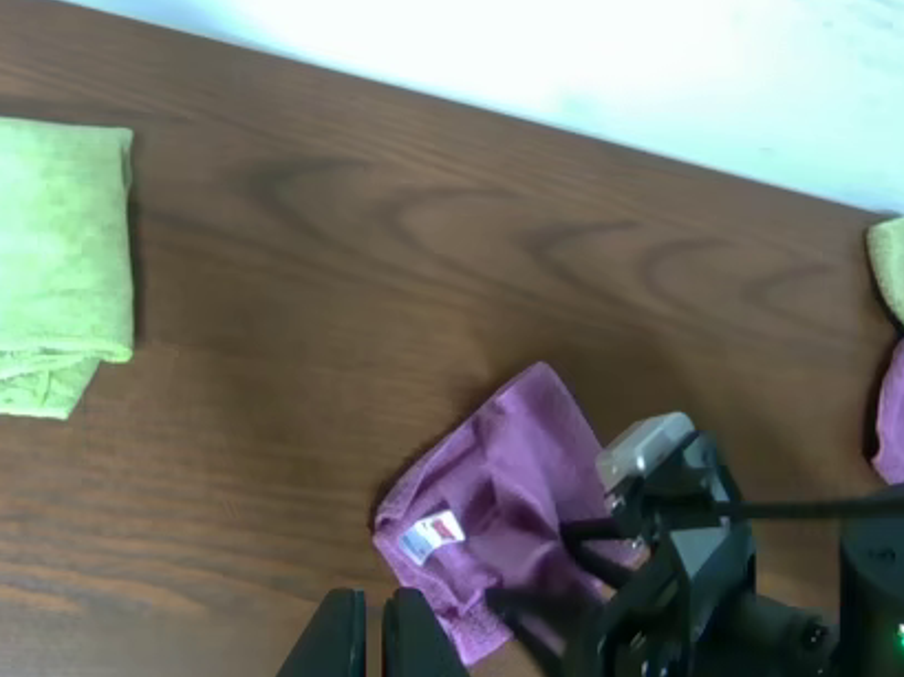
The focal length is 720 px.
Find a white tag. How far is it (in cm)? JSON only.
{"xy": [435, 532], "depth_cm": 39.2}
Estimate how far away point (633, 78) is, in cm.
51.3
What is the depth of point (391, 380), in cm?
44.1
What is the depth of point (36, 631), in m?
0.34
